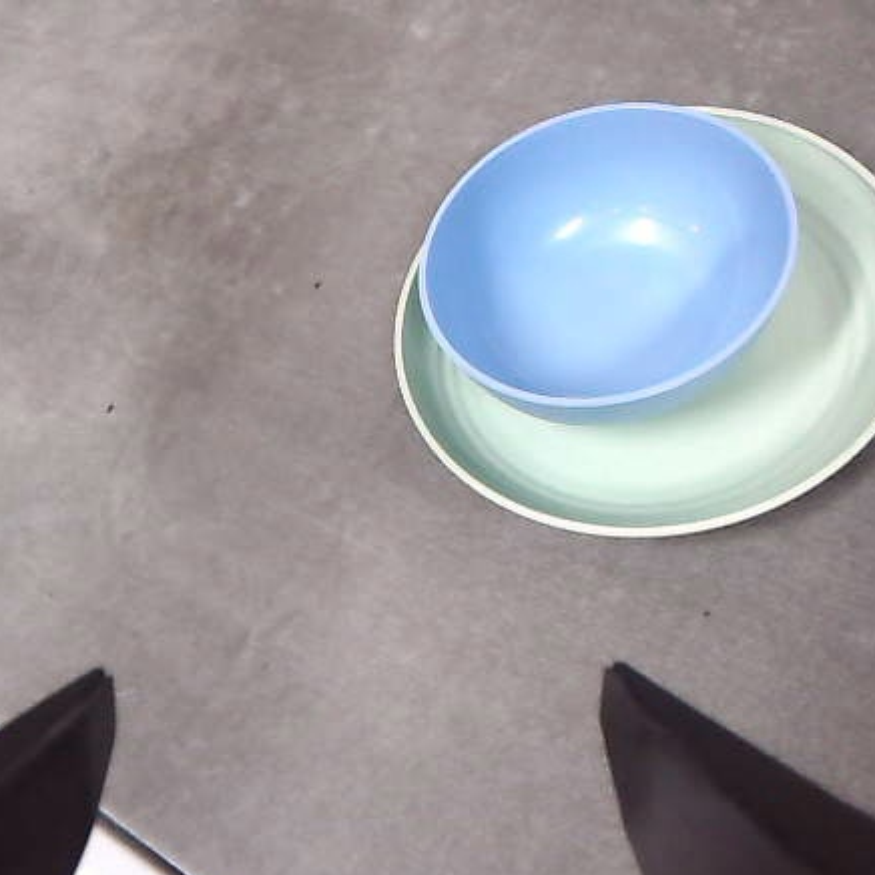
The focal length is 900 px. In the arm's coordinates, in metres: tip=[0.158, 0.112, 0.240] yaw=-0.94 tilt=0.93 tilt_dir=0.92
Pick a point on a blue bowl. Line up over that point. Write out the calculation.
Blue bowl: at (607, 259)
Where the gripper would land: (591, 871)
Gap right in the picture ≈ 0.037 m
Gap up in the picture ≈ 0.248 m
Picture right, in the arm's axes = (cos(yaw), sin(yaw)) = (cos(-0.94), sin(-0.94)) = (0.590, -0.808)
Picture up, in the arm's axes = (-sin(yaw), cos(yaw)) = (0.808, 0.590)
Move = gap right × picture right + gap up × picture up = 0.037 × (0.590, -0.808) + 0.248 × (0.808, 0.590) = (0.222, 0.116) m
Goal = tip + move = (0.158, 0.112) + (0.222, 0.116) = (0.380, 0.228) m
Length of the move = √(0.222² + 0.116²) = 0.250 m
Lined up before moving (within 0.02 m)? 0.250 ≥ 0.02, so no
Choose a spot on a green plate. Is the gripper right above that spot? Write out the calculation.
Green plate: at (807, 396)
Where the gripper would land: (591, 871)
Gap right in the picture ≈ 0.101 m
Gap up in the picture ≈ 0.163 m
Picture right, in the arm's axes = (cos(yaw), sin(yaw)) = (cos(-0.94), sin(-0.94)) = (0.590, -0.808)
Picture up, in the arm's axes = (-sin(yaw), cos(yaw)) = (0.808, 0.590)
Move = gap right × picture right + gap up × picture up = 0.101 × (0.590, -0.808) + 0.163 × (0.808, 0.590) = (0.191, 0.015) m
Goal = tip + move = (0.158, 0.112) + (0.191, 0.015) = (0.349, 0.127) m
Length of the move = √(0.191² + 0.015²) = 0.192 m
Lined up (within 0.02 m)? 0.192 ≥ 0.02, so no
